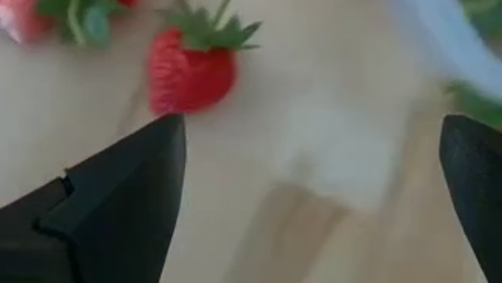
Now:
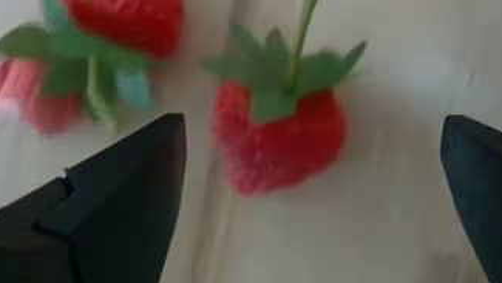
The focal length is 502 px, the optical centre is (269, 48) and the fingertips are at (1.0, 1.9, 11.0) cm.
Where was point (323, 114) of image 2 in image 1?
[222, 65]
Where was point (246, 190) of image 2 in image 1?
[161, 106]
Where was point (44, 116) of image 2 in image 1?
[28, 26]
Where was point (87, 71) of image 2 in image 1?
[69, 1]
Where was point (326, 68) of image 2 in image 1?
[231, 33]
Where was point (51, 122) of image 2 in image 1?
[32, 32]
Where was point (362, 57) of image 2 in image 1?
[256, 33]
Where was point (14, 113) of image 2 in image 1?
[8, 18]
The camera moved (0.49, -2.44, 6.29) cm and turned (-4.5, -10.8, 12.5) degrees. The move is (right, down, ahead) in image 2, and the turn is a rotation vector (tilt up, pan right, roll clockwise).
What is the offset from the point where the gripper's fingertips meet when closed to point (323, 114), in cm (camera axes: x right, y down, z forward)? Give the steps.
Match in image 1: (222, 65)
Lens distortion: small
With the camera's turn undone = (222, 65) rotated by (4.5, 10.8, -12.5) degrees = (317, 25)
Parallax in y = 25 - 114 = -89 px
Pixels from centre = 25 - 48 = -23 px
Depth = (focal length × move down - pixels from centre × move ahead) / parallax = (502 × (-2.44) - (-23) × 6.29) / (-89) = (-1224.88 - (-144.67)) / (-89) = -1080.21 / (-89) = 12.1 cm
Right of the camera = (x - centre x) × depth / focal length = (323 - 269) × 12.1 / 502 = 1.3 cm
Down from the camera = (y - centre y) × depth / focal length = (114 - 48) × 12.1 / 502 = 1.6 cm
Offset = (right, down, depth) - fingertips = (1.3, 1.6, 12.1) - (1.0, 1.9, 11.0) = (0.3, -0.3, 1.1) cm
Would the fingertips close on that exact spot? maybe
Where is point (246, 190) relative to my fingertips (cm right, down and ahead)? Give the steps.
Match in image 1: (161, 106)
Lens distortion: small
With the camera's turn undone = (161, 106) rotated by (4.5, 10.8, -12.5) degrees = (267, 77)
Parallax in y = 77 - 190 = -113 px
Pixels from centre = 77 - 48 = 29 px
Depth = (focal length × move down - pixels from centre × move ahead) / parallax = (502 × (-2.44) - 29 × 6.29) / (-113) = (-1224.88 - 182.41) / (-113) = -1407.29 / (-113) = 12.5 cm
Right of the camera = (x - centre x) × depth / focal length = (246 - 269) × 12.5 / 502 = -0.6 cm
Down from the camera = (y - centre y) × depth / focal length = (190 - 48) × 12.5 / 502 = 3.5 cm
Offset = (right, down, depth) - fingertips = (-0.6, 3.5, 12.5) - (1.0, 1.9, 11.0) = (-1.6, 1.6, 1.5) cm
Would the fingertips close on that exact spot? no
